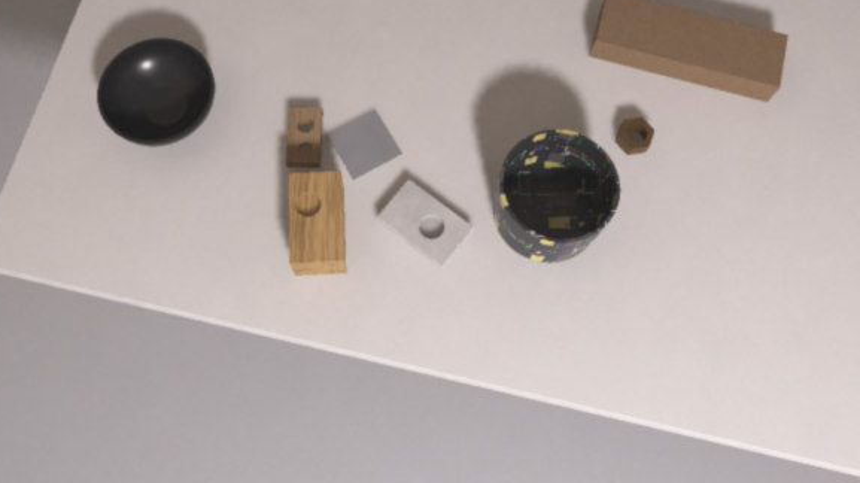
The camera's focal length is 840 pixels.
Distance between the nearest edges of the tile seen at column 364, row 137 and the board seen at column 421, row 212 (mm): 36 millimeters
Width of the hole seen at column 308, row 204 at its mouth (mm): 29 millimeters
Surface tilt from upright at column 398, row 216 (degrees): 90°
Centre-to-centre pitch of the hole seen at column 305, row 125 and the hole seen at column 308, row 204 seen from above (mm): 115 millimeters
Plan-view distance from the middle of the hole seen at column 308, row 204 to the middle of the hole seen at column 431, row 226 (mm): 139 millimeters
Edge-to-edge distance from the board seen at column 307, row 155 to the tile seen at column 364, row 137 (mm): 5 millimeters
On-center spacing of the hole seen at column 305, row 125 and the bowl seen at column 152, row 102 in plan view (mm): 178 millimeters
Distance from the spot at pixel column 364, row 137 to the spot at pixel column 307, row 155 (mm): 72 millimeters
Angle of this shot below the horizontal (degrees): 74°
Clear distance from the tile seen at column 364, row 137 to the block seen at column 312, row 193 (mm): 14 millimeters
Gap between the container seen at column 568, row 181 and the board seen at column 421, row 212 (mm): 27 millimeters
